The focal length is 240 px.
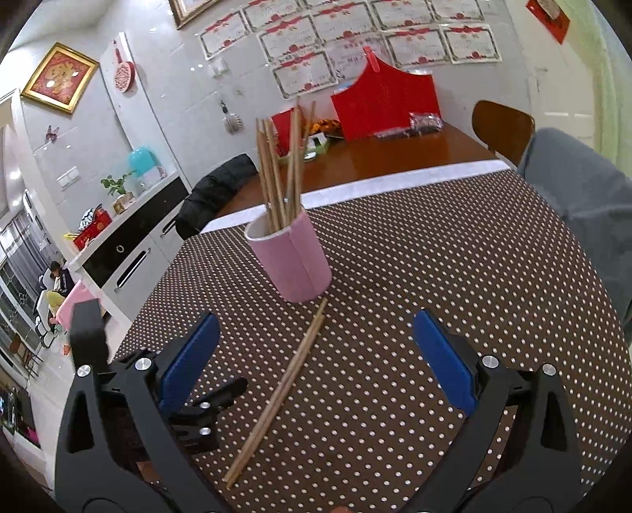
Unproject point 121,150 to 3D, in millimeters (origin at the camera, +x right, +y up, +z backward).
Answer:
(-1348, 634, -1182)

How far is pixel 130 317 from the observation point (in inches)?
36.32

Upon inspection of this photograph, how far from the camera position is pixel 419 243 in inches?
12.80

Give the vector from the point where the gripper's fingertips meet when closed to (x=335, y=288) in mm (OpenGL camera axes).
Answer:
(23, -23, -190)

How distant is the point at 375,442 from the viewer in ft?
0.49

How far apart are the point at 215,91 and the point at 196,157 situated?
434 mm

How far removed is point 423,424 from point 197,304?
0.39 meters

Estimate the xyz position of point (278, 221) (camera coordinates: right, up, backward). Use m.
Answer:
(-0.051, 0.028, -0.317)

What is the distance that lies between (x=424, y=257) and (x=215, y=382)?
0.32 metres

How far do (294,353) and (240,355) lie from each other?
3.08 inches

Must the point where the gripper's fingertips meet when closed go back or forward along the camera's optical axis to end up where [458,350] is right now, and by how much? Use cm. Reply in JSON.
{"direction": "back", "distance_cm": 5.4}

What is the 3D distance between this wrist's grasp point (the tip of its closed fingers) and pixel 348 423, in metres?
0.14

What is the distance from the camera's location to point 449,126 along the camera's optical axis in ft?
2.35

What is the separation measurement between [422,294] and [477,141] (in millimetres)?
1094

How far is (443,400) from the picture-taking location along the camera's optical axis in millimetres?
159

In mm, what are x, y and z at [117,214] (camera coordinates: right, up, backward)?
(-1122, 161, -1025)

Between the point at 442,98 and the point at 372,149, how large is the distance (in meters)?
0.54

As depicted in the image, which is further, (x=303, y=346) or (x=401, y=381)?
(x=303, y=346)

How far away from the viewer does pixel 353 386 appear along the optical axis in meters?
0.20

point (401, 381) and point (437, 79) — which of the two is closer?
point (401, 381)

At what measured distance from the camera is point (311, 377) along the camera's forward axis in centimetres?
22.7

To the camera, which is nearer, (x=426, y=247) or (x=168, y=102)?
(x=426, y=247)

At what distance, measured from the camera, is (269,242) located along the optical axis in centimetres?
26.4

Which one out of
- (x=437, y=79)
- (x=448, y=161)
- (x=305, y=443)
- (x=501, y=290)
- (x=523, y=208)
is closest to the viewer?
(x=305, y=443)

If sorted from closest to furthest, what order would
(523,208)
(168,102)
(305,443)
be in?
(305,443) < (523,208) < (168,102)

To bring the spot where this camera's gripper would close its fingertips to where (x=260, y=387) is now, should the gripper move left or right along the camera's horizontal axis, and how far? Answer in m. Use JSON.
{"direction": "left", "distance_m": 0.064}

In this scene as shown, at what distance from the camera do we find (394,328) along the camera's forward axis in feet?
0.79
